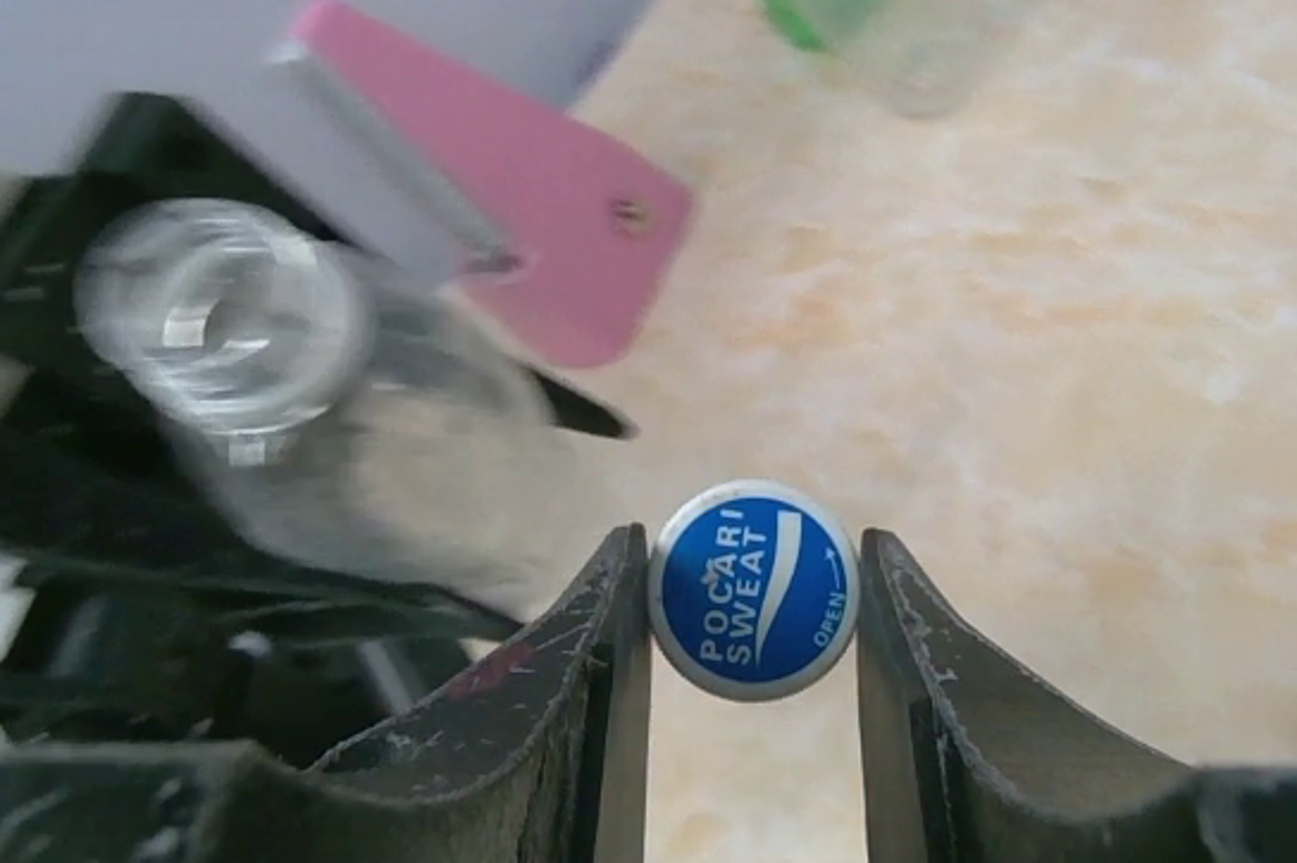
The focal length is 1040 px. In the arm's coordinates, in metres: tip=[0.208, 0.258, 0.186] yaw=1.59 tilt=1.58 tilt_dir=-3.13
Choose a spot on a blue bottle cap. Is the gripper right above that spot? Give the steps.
Blue bottle cap: at (752, 556)
Spot straight below the gripper: (1183, 861)
Gap right in the image ≈ 0.008 m, ignoring height (the point only appears left of the landing spot because of the viewpoint)
Gap up in the image ≈ -0.010 m, ignoring height (the point only appears above the landing spot because of the viewpoint)
Image right, in the arm's axes = (cos(yaw), sin(yaw)) = (cos(1.59), sin(1.59)) = (-0.019, 1.000)
Image up, in the arm's axes = (-sin(yaw), cos(yaw)) = (-1.000, -0.019)
Move = gap right × image right + gap up × image up = 0.008 × (-0.019, 1.000) + (-0.010) × (-1.000, -0.019) = (0.010, 0.008) m
Goal = tip + move = (0.208, 0.258) + (0.010, 0.008) = (0.218, 0.266) m
Length of the move = √(0.010² + 0.008²) = 0.013 m
Lined up (within 0.02 m)? 0.013 < 0.02, so yes
